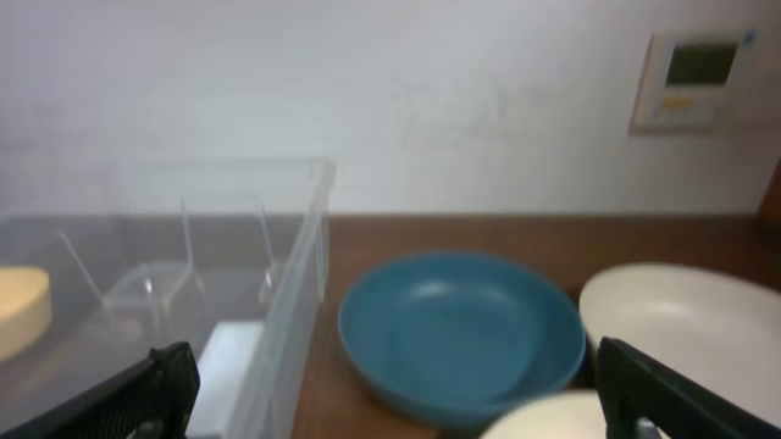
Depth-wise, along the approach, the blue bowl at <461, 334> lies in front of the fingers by 8.8 inches.
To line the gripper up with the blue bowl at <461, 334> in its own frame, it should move 2.7 inches to the right and 7.3 inches down.
